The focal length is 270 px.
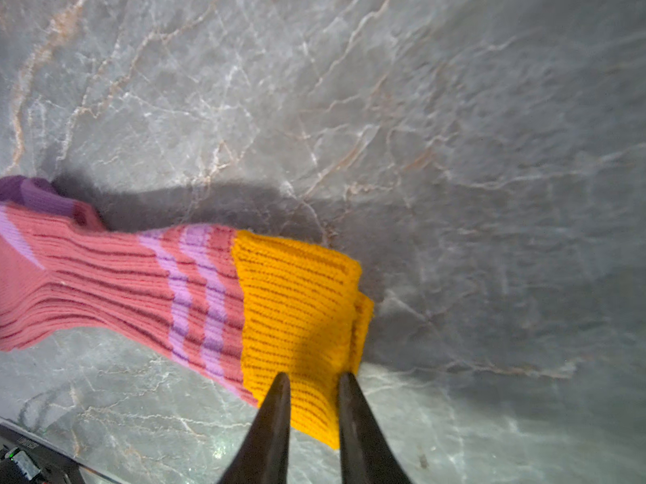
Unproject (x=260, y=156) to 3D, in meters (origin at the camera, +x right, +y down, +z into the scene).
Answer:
(-0.023, -0.029, 0.098)

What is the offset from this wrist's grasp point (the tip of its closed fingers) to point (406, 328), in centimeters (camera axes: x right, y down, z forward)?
(3.3, -2.0, 0.1)

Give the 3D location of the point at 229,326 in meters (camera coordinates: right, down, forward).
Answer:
(-0.040, 0.033, 0.115)

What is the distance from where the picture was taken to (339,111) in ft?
0.277

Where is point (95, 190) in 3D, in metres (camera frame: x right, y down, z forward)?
(-0.120, -0.025, 0.137)

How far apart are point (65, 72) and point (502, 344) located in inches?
8.21

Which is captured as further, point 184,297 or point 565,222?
point 184,297

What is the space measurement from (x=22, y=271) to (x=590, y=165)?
289 millimetres

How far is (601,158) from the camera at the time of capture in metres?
0.068

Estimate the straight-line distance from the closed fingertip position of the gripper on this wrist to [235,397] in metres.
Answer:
0.070

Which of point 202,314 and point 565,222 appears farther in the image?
point 202,314

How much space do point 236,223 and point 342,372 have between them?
66mm

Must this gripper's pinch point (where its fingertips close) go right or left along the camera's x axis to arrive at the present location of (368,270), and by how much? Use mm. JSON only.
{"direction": "right", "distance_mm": 20}

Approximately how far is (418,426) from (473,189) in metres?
0.085

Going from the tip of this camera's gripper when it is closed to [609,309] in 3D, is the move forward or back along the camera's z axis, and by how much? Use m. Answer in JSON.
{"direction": "back", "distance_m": 0.020}

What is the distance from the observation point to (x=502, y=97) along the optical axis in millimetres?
70

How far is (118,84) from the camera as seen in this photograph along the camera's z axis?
0.366ft

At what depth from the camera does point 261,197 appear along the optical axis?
0.103m

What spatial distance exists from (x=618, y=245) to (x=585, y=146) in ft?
0.082

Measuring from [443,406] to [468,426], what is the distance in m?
0.010

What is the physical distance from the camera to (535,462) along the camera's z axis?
0.096 m

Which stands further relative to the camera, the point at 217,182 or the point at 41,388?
the point at 41,388

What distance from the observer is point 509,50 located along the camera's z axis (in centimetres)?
6.7

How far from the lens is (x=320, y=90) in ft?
0.277

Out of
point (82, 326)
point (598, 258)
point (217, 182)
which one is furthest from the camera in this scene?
point (82, 326)

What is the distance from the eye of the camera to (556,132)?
2.71 inches

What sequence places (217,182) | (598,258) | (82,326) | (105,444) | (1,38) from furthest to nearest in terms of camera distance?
(105,444) → (82,326) → (1,38) → (217,182) → (598,258)
